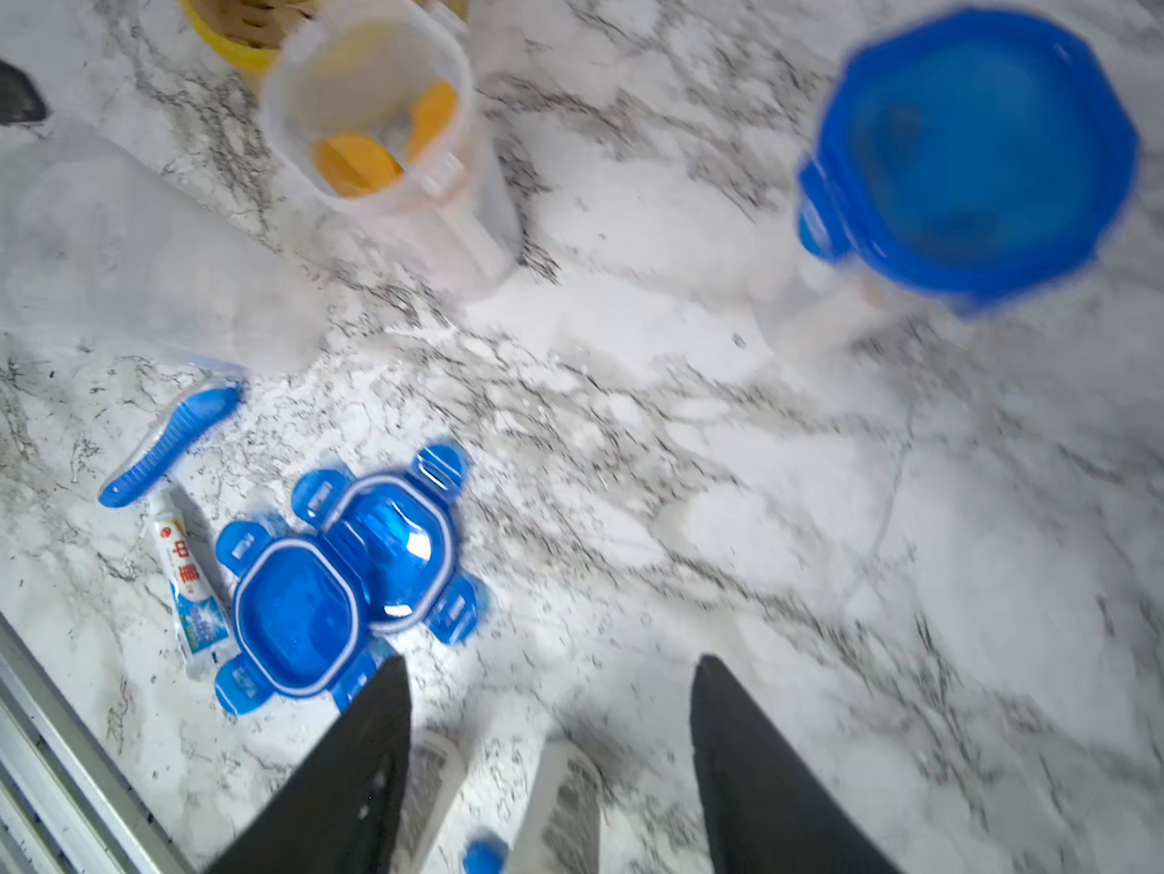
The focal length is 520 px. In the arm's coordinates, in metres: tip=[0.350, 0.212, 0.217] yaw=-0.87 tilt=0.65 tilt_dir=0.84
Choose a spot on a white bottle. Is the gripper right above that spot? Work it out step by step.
White bottle: pixel (559, 831)
Where the gripper would land: (594, 558)
Offset right in the image ~ -0.012 m
Offset up in the image ~ -0.093 m
Image right, in the arm's axes = (cos(yaw), sin(yaw)) = (cos(-0.87), sin(-0.87)) = (0.645, -0.764)
Image up, in the arm's axes = (-sin(yaw), cos(yaw)) = (0.764, 0.645)
Move = offset right * image right + offset up * image up = -0.012 * (0.645, -0.764) + (-0.093) * (0.764, 0.645) = (-0.079, -0.051) m
New position = tip + move = (0.350, 0.212) + (-0.079, -0.051) = (0.271, 0.161) m
Distance to move = sqrt((-0.079)**2 + (-0.051)**2) = 0.094 m
Lined up (within 0.02 m)? 0.094 >= 0.02, so no
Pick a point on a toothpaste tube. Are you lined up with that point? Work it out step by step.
Toothpaste tube: pixel (204, 632)
Where the gripper would land: (594, 558)
Offset right in the image ~ -0.228 m
Offset up in the image ~ -0.042 m
Image right, in the arm's axes = (cos(yaw), sin(yaw)) = (cos(-0.87), sin(-0.87)) = (0.645, -0.764)
Image up, in the arm's axes = (-sin(yaw), cos(yaw)) = (0.764, 0.645)
Move = offset right * image right + offset up * image up = -0.228 * (0.645, -0.764) + (-0.042) * (0.764, 0.645) = (-0.179, 0.147) m
New position = tip + move = (0.350, 0.212) + (-0.179, 0.147) = (0.171, 0.359) m
Distance to move = sqrt((-0.179)**2 + 0.147**2) = 0.232 m
Lined up (within 0.02 m)? 0.232 >= 0.02, so no
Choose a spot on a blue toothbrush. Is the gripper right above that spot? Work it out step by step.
Blue toothbrush: pixel (209, 401)
Where the gripper would land: (594, 558)
Offset right in the image ~ -0.237 m
Offset up in the image ~ 0.086 m
Image right, in the arm's axes = (cos(yaw), sin(yaw)) = (cos(-0.87), sin(-0.87)) = (0.645, -0.764)
Image up, in the arm's axes = (-sin(yaw), cos(yaw)) = (0.764, 0.645)
Move = offset right * image right + offset up * image up = -0.237 * (0.645, -0.764) + 0.086 * (0.764, 0.645) = (-0.087, 0.237) m
New position = tip + move = (0.350, 0.212) + (-0.087, 0.237) = (0.263, 0.449) m
Distance to move = sqrt((-0.087)**2 + 0.237**2) = 0.252 m
Lined up (within 0.02 m)? 0.252 >= 0.02, so no
